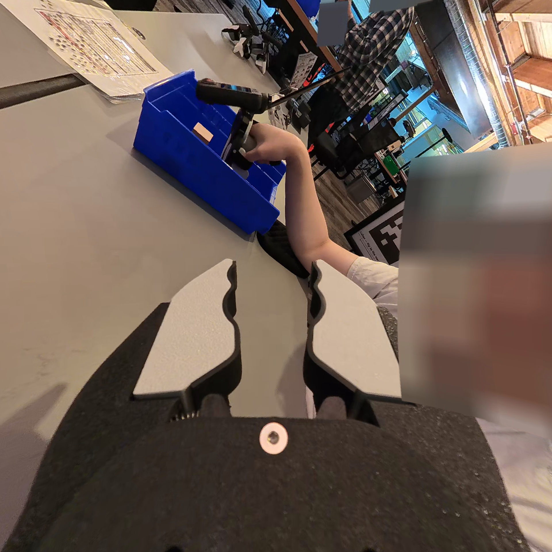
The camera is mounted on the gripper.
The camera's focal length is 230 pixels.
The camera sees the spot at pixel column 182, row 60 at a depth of 0.75 meters.
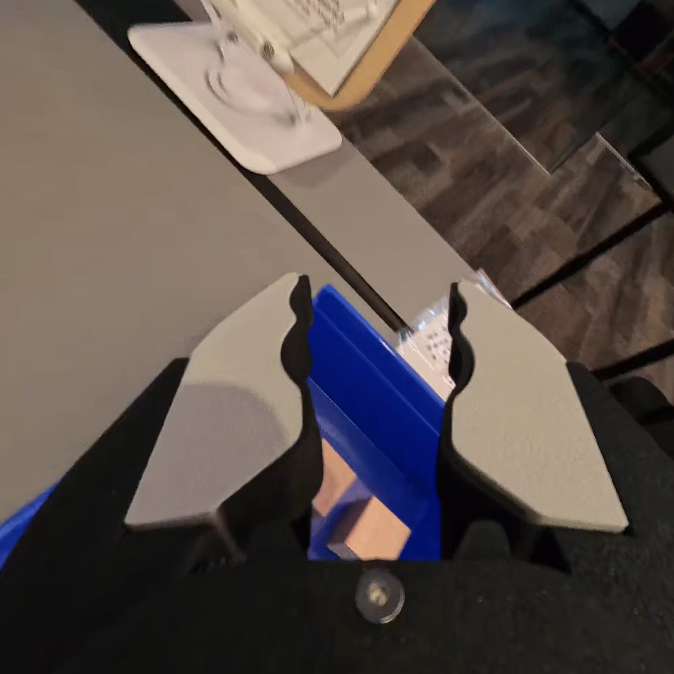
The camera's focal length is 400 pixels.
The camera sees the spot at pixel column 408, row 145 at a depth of 1.88 meters.
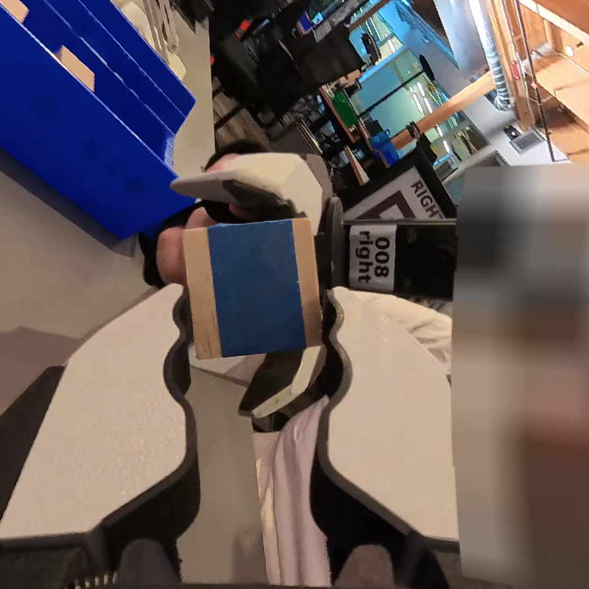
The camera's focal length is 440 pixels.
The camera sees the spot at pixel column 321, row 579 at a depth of 0.39 meters.
